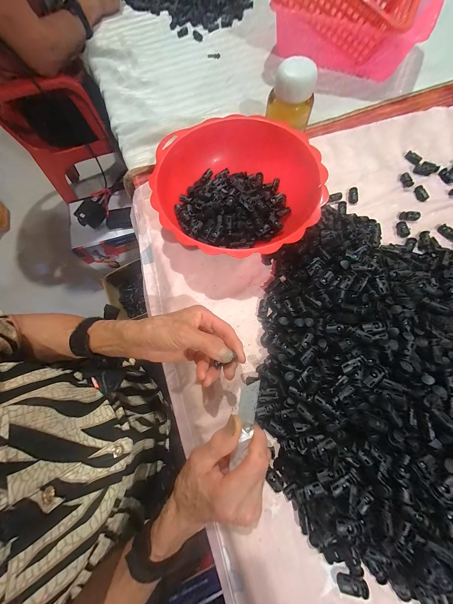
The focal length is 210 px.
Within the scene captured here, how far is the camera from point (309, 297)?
0.287 meters

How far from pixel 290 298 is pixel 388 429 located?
17.5 centimetres

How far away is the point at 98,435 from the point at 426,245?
53.5 centimetres

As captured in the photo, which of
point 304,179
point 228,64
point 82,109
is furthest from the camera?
point 82,109

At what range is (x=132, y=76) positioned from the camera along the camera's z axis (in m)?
0.482

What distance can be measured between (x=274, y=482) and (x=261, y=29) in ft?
2.962

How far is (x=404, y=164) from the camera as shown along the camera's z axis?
38.8 centimetres

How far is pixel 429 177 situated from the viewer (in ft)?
1.236

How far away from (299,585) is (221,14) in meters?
1.044

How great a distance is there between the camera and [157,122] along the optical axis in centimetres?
41.8

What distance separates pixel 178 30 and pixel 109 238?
22.79 inches

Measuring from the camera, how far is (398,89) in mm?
446

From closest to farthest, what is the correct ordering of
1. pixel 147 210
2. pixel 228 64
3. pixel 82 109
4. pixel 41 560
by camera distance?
pixel 41 560 → pixel 147 210 → pixel 228 64 → pixel 82 109

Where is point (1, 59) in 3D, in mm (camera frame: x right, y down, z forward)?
(-526, -567, 498)

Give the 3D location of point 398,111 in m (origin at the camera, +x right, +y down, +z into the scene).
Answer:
(0.353, -0.391, 0.438)

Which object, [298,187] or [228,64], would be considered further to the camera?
[228,64]

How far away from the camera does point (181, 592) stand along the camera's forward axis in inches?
13.88

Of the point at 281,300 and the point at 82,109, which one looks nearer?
the point at 281,300

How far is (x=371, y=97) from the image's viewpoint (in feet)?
1.448

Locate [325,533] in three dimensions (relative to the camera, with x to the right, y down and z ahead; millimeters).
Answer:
(103, 241, 222)

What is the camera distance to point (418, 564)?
0.642ft

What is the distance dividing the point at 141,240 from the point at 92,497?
0.343 m

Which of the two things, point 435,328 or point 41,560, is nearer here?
point 41,560
